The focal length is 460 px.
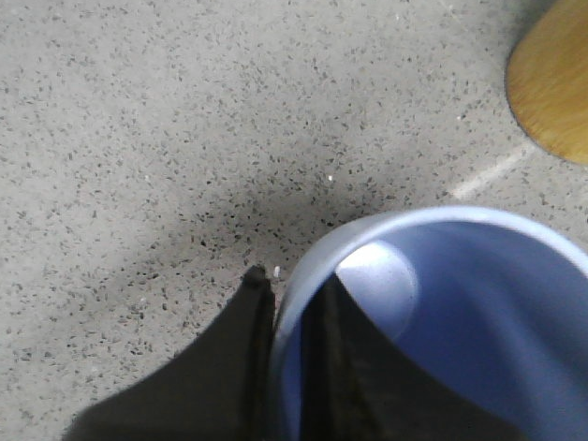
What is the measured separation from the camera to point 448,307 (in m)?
0.160

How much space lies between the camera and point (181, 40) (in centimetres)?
23.4

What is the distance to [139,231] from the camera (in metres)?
0.219

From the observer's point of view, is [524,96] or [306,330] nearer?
[306,330]

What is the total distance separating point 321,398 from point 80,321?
163 mm

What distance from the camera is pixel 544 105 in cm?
20.7

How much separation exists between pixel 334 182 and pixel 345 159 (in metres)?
0.013

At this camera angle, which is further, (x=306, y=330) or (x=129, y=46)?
(x=129, y=46)

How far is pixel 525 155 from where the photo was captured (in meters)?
0.226

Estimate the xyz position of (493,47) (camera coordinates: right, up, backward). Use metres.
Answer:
(0.103, 0.090, -0.235)

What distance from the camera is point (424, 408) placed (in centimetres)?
6.4

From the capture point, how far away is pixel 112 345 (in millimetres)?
211

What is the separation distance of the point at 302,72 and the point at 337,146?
0.141ft

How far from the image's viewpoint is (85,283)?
8.46 inches

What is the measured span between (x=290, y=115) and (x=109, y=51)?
98 mm

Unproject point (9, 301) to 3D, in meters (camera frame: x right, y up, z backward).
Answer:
(-0.129, -0.037, -0.214)

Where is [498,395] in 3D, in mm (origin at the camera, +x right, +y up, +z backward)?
(58, -49, -133)

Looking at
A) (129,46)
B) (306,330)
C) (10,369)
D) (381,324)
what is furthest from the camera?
(129,46)

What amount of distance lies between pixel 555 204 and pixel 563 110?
4.8 cm

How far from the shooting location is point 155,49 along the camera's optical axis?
23.3 centimetres

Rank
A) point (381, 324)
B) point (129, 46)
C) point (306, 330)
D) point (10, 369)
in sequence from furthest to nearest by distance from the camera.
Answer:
point (129, 46) > point (10, 369) > point (381, 324) > point (306, 330)

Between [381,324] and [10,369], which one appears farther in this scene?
[10,369]
